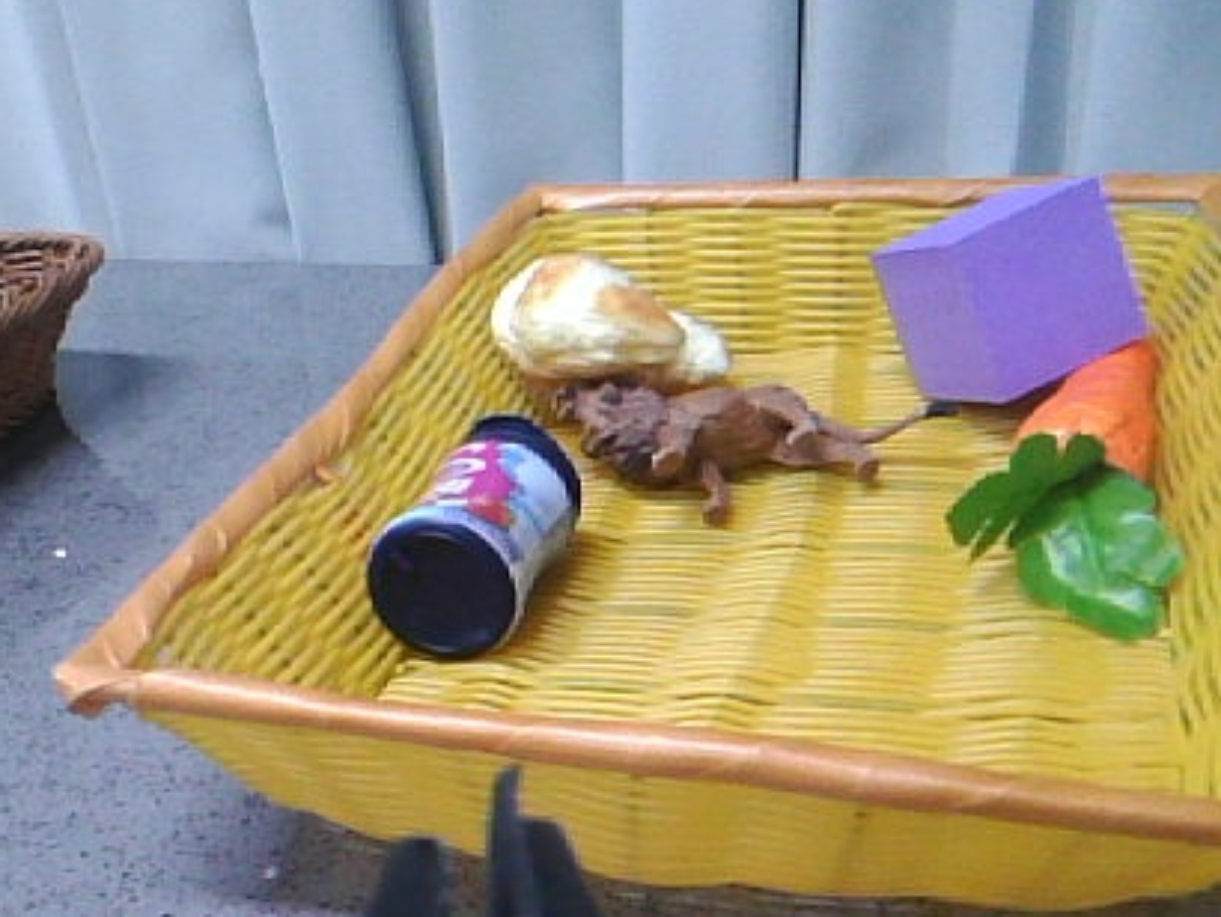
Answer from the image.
* **the dark jar real width:** 4.4 cm.
* **the dark jar vs the yellow basket nearer:** The yellow basket.
* **the carrot depth:** 44.7 cm.
